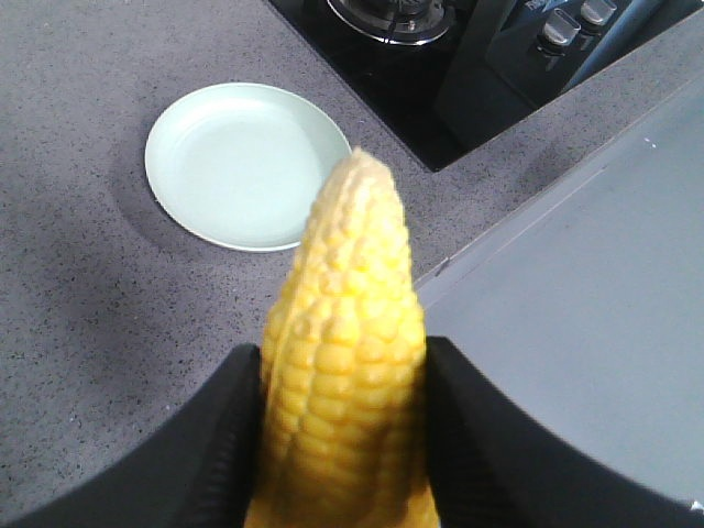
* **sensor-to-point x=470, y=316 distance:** 1.467 meters
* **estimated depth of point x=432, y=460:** 0.102 meters
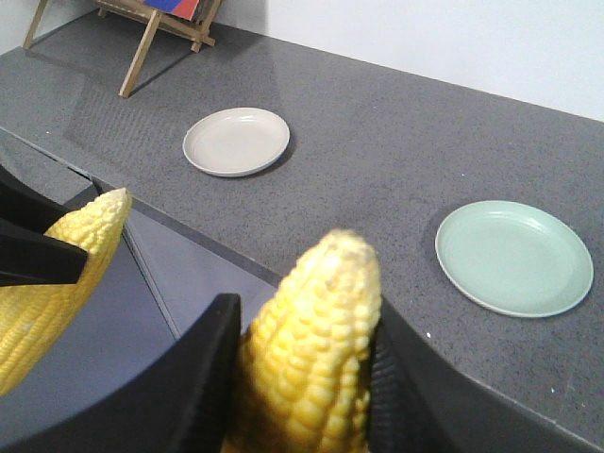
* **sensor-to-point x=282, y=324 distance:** 0.106 meters
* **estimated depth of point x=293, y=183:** 0.788 meters
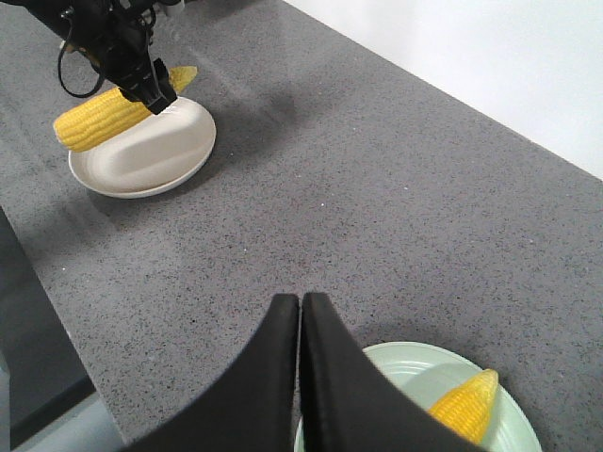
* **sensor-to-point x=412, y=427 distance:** 0.064 meters
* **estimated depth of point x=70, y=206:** 0.579 meters
